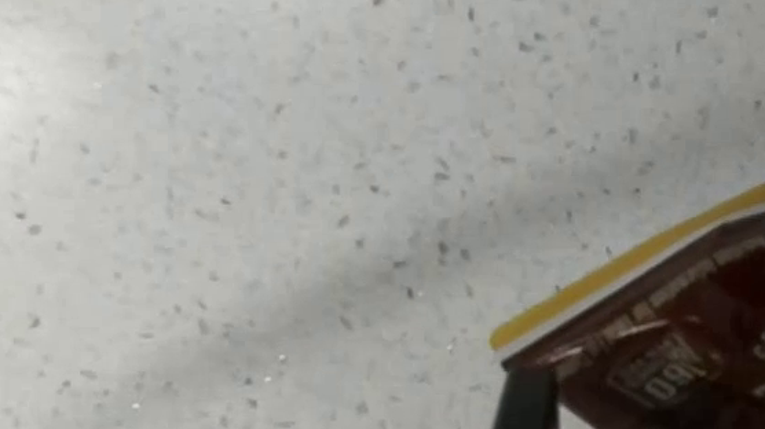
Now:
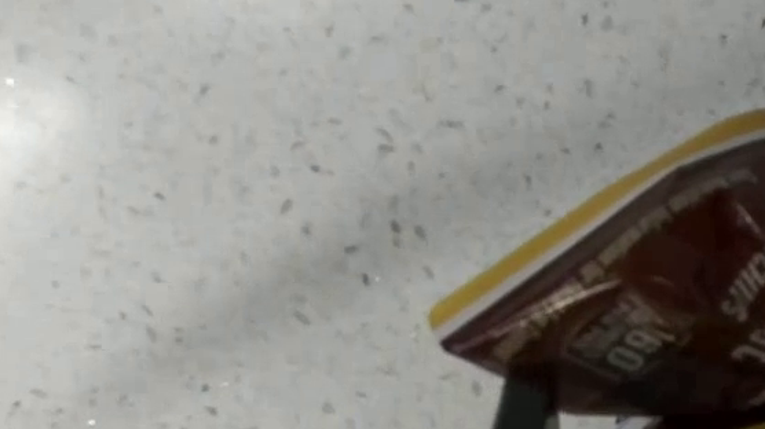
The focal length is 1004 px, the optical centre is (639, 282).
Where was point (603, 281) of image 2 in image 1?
[652, 320]
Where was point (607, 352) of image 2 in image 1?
[646, 382]
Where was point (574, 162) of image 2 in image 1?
[613, 203]
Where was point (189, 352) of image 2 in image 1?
[236, 347]
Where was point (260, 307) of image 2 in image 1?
[308, 311]
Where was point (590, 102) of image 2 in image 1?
[633, 150]
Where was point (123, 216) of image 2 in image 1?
[188, 217]
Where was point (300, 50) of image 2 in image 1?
[372, 80]
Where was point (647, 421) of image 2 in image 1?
out of view
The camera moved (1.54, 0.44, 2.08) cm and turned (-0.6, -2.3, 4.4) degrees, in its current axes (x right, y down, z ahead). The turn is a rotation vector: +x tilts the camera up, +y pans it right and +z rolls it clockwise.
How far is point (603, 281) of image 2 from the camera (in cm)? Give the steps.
Match in image 1: (652, 320)
Lens distortion: small
With the camera's turn undone = (652, 320) rotated by (0.6, 2.3, -4.4) degrees = (695, 307)
Disparity in x = 695 − 603 = 92 px
Pixels from centre = 695 − 639 = 56 px
Depth = (focal length × move right − pixels from centre × move ahead) / disparity = (1004 × 1.54 − 56 × 2.08) / 92 = (1546.16 − 116.48) / 92 = 1429.68 / 92 = 15.5 cm
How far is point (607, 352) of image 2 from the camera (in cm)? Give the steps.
Match in image 1: (646, 382)
Lens distortion: small
With the camera's turn undone = (646, 382) rotated by (0.6, 2.3, -4.4) degrees = (694, 369)
Disparity in x = 694 − 607 = 87 px
Pixels from centre = 694 − 639 = 55 px
Depth = (focal length × move right − pixels from centre × move ahead) / disparity = (1004 × 1.54 − 55 × 2.08) / 87 = (1546.16 − 114.4) / 87 = 1431.76 / 87 = 16.5 cm
